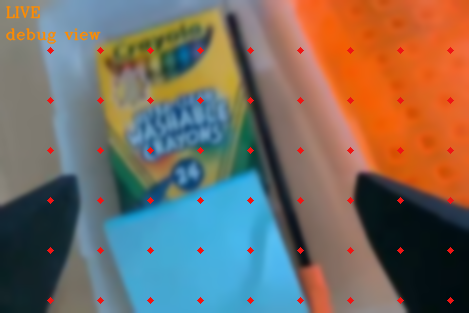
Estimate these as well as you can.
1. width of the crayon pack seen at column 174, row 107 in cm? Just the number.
7.2
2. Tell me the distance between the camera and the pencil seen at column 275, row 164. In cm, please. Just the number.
19.6
